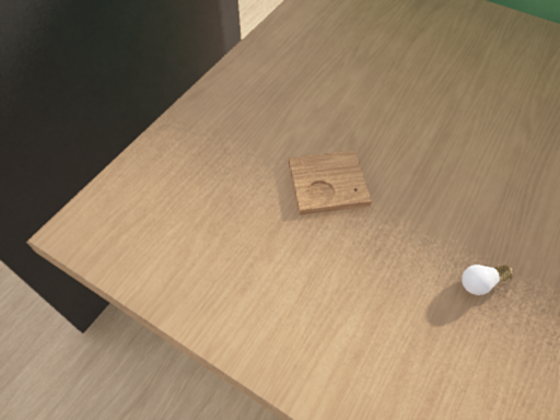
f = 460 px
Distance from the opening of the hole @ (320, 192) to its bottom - 0.2 inches
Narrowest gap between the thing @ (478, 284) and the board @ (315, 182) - 5.2 inches
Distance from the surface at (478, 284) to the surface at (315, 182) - 8.6 inches
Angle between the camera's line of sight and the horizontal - 57°
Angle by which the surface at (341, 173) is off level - 0°
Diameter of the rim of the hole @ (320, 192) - 1.4 inches
